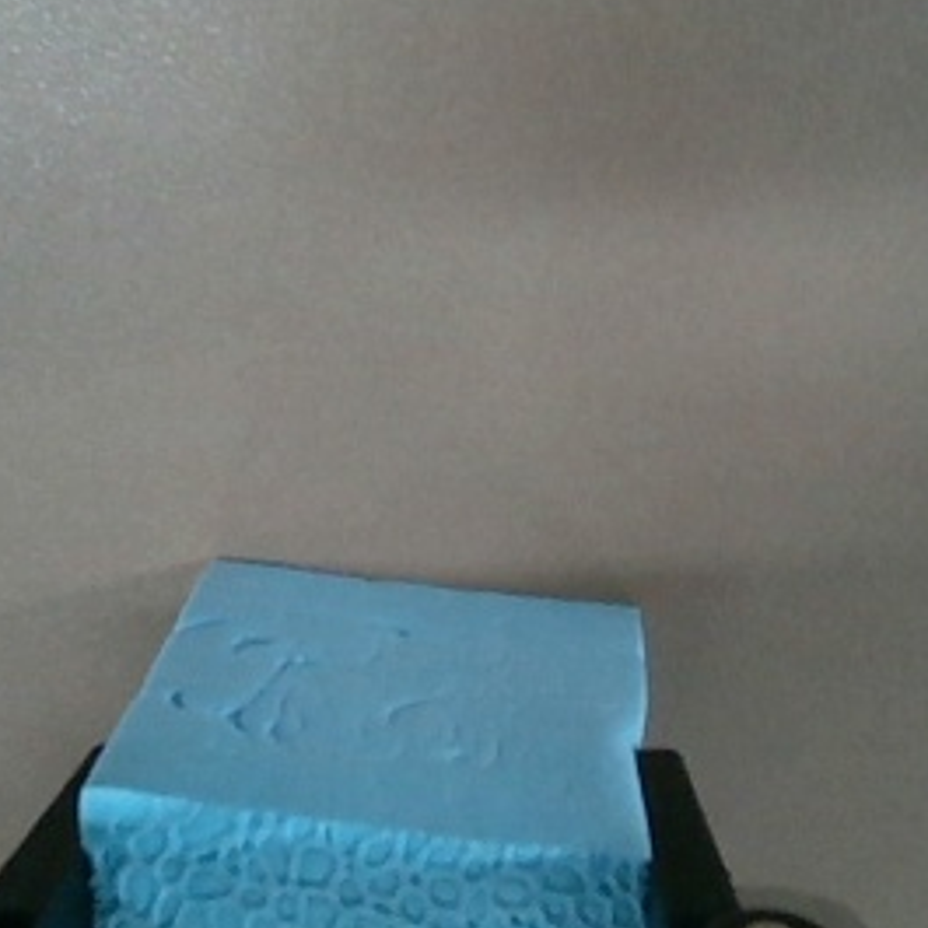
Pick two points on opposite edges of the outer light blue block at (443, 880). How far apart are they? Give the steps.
True size: about 5.4 cm
Opposite edges: (97, 867), (646, 889)
Size in the image = sqrt((646 - 97)^2 + (889 - 867)^2) = 549 px
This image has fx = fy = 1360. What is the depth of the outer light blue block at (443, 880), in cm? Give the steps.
Depth = focal length * true size / size in the image = 1360 * 5.4 / 549 = 13.4 cm
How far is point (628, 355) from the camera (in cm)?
17.7
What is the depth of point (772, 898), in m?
0.20
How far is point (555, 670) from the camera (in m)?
0.17
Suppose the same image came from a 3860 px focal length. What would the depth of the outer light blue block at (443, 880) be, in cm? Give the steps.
Depth = focal length * true size / size in the image = 3860 * 5.4 / 549 = 38.0 cm
